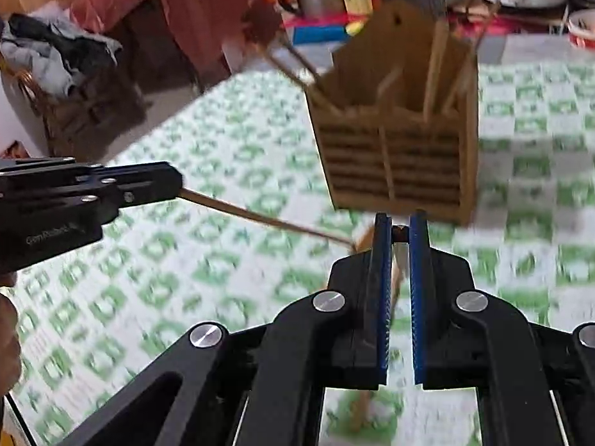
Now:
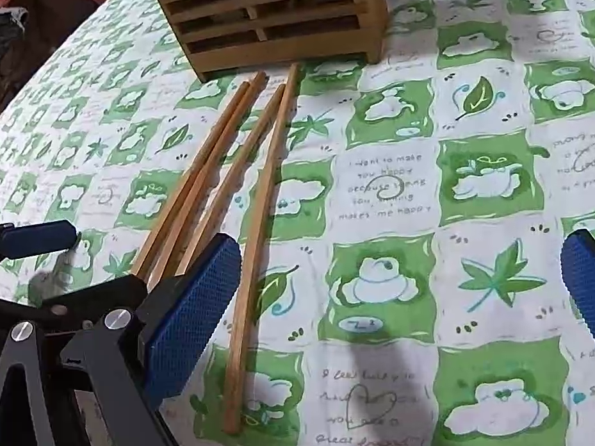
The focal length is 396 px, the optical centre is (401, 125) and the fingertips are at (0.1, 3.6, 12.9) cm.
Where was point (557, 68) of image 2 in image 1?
[578, 252]
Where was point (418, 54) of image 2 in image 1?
[493, 228]
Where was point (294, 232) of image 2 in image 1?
[406, 329]
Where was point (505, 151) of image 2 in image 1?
[534, 302]
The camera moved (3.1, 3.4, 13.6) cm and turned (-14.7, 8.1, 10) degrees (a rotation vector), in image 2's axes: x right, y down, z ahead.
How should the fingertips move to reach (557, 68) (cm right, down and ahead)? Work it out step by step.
In image 1: (578, 252)
Lens distortion: too large to triangulate
Depth ≈ 20.5 cm
Right of the camera ≈ 8.6 cm
Down from the camera ≈ -3.1 cm
Offset = (right, down, depth) - fingertips = (8.6, -3.1, 20.5) - (0.1, 3.6, 12.9) = (8.5, -6.7, 7.6) cm
Between the fingers? no
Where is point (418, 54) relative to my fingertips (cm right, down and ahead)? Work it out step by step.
In image 1: (493, 228)
Lens distortion: too large to triangulate
Depth ≈ 23.6 cm
Right of the camera = (x - centre x) * depth / focal length = (418 - 401) * 23.6 / 396 = 1.0 cm
Down from the camera = (y - centre y) * depth / focal length = (54 - 125) * 23.6 / 396 = -4.2 cm
Offset = (right, down, depth) - fingertips = (1.0, -4.2, 23.6) - (0.1, 3.6, 12.9) = (0.9, -7.8, 10.7) cm
Between the fingers? no
